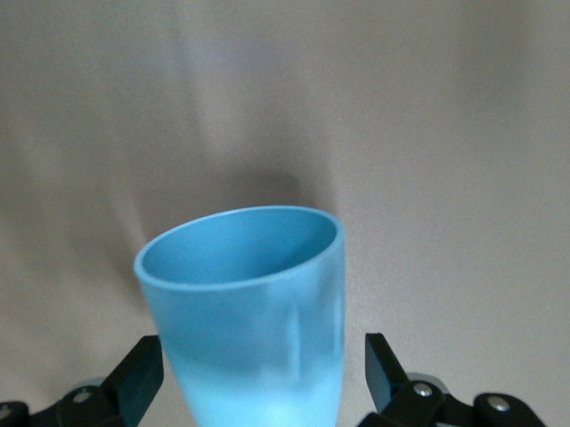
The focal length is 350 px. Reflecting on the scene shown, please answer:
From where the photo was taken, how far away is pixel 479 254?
20.0 cm

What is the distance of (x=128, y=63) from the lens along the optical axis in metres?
0.155

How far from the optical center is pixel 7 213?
0.159 meters

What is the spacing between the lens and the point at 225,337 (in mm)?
113

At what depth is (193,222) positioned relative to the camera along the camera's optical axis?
6.31 inches

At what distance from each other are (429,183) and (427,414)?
4.93 inches

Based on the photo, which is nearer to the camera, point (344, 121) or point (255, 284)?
point (255, 284)

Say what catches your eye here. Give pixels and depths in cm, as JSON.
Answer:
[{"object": "cup", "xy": [254, 302], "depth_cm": 11.0}]

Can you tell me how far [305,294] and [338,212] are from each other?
74 mm

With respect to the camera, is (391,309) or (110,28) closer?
(110,28)

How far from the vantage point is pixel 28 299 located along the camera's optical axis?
168 millimetres

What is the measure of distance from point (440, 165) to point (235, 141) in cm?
11.1

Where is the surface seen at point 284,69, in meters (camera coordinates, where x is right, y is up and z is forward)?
(-0.001, 0.070, 0.166)

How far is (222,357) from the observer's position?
115 millimetres

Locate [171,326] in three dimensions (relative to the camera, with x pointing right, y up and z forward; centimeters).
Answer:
(-4.0, -3.8, 11.8)

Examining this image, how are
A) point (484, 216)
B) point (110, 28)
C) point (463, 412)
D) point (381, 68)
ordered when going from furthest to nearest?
1. point (484, 216)
2. point (381, 68)
3. point (110, 28)
4. point (463, 412)

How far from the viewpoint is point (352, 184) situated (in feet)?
0.596
